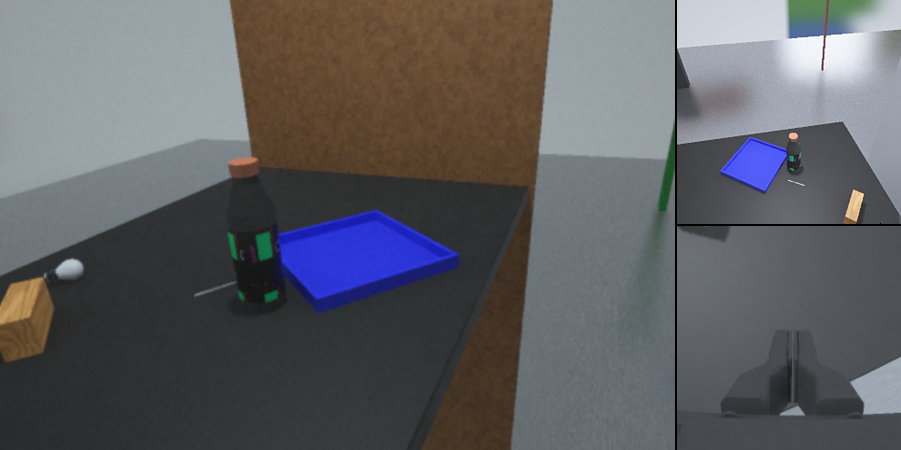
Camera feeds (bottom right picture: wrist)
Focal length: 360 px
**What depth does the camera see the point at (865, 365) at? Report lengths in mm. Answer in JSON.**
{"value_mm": 260}

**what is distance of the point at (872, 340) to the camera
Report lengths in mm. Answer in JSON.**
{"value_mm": 262}

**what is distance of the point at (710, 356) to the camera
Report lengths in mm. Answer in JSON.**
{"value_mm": 255}

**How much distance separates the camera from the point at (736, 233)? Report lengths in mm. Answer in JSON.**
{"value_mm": 261}

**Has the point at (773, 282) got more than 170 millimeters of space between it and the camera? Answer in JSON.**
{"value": true}

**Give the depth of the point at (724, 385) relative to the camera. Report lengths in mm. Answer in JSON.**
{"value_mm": 254}

